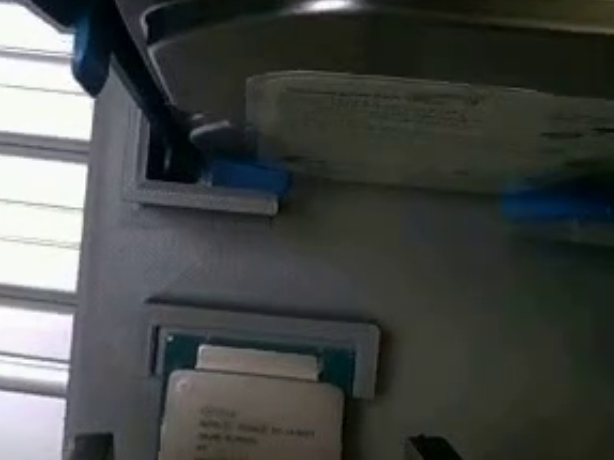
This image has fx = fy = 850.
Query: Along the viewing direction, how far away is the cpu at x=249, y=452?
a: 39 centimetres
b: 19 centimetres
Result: b
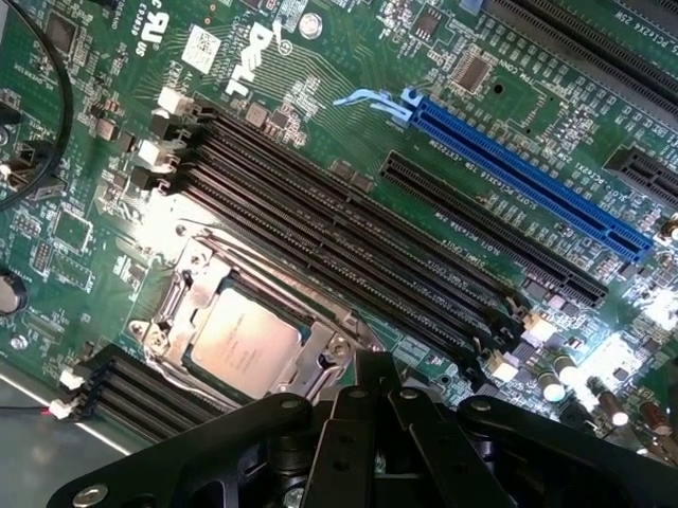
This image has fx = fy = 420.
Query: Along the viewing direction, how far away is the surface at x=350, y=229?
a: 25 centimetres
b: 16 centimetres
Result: b
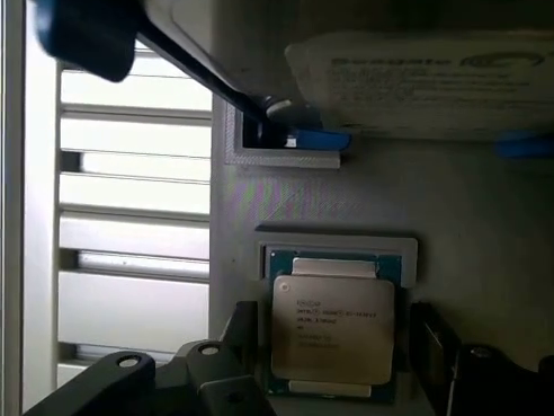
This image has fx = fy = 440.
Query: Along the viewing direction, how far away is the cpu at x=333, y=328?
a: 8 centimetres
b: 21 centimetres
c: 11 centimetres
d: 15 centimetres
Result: d
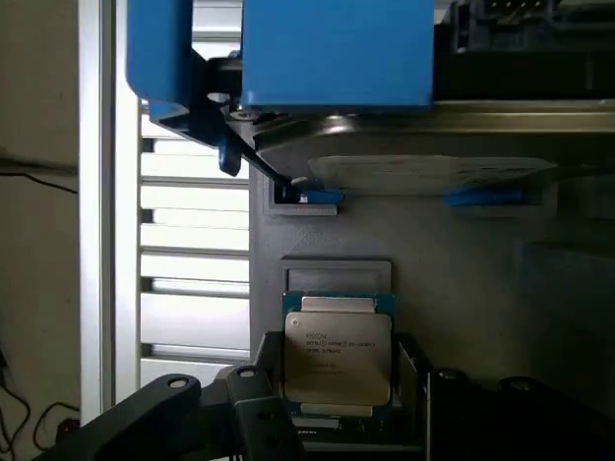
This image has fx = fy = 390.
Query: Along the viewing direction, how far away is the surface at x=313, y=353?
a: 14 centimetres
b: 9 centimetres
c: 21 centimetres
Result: a
